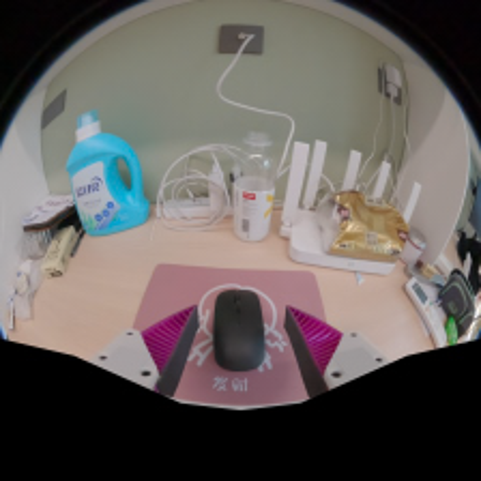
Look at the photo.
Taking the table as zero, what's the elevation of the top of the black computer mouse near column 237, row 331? 34 millimeters
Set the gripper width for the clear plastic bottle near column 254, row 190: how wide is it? 60 millimeters
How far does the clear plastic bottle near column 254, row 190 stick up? 179 millimeters
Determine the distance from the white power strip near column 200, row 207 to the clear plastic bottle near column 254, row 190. 144 millimeters
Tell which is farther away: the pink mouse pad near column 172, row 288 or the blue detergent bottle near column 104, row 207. the blue detergent bottle
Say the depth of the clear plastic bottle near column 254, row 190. 276 millimeters
